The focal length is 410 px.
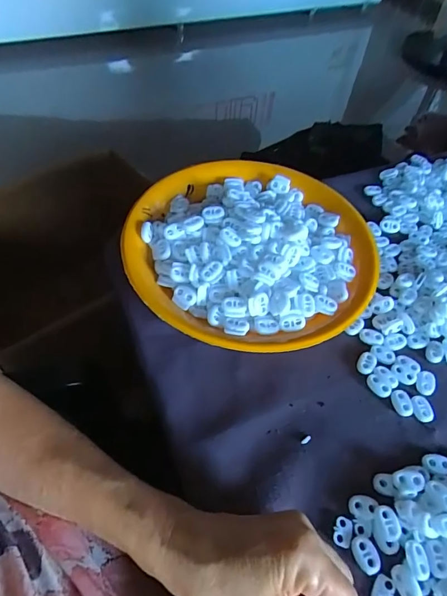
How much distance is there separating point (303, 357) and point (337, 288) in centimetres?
7.2

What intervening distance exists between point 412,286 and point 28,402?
36.3 cm

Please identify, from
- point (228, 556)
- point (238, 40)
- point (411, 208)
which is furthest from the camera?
point (238, 40)

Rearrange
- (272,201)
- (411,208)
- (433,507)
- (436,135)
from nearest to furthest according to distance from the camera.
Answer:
(433,507), (272,201), (411,208), (436,135)

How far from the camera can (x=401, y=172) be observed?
1.755 ft

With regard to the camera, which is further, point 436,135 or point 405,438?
point 436,135

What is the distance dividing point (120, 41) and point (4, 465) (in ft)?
7.177

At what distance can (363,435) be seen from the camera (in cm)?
33.1

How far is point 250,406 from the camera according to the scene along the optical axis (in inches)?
13.18

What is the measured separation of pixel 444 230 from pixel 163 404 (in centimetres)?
38.1

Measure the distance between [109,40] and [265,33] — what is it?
87.2cm

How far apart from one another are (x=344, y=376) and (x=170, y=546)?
205 mm

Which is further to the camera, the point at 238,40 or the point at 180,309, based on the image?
the point at 238,40

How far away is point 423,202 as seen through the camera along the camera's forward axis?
50.1 cm

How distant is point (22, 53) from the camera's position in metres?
1.931

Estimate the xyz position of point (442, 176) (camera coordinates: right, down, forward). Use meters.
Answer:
(0.284, -0.157, 0.531)

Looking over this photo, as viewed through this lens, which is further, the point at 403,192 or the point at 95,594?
the point at 403,192

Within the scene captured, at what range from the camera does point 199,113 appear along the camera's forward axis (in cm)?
253.6

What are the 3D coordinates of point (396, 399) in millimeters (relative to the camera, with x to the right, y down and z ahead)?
(147, 86, 349)

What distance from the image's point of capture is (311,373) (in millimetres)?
360

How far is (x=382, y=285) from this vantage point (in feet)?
1.401

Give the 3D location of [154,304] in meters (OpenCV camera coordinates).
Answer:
(-0.060, 0.006, 0.353)

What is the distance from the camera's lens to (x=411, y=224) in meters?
0.484
